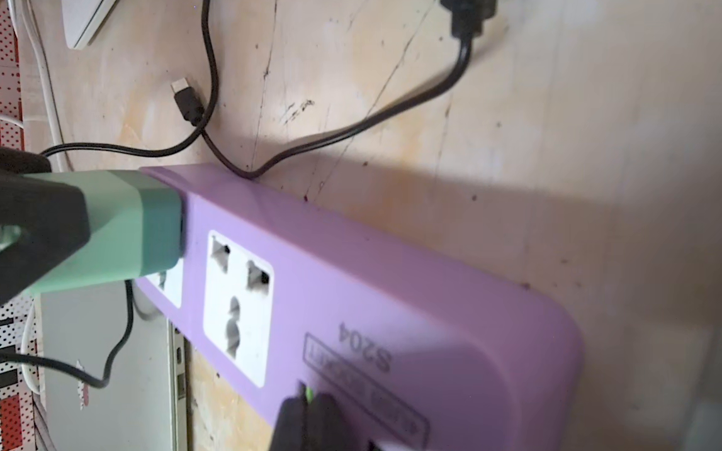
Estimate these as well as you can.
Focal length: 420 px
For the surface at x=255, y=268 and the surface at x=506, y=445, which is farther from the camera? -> surface at x=255, y=268
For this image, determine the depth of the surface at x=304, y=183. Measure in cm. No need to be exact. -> 14
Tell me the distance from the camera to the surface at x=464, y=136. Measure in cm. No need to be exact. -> 10
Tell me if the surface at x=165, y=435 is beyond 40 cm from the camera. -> No.
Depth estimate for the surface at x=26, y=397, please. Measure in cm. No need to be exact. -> 54
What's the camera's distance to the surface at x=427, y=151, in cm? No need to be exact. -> 11
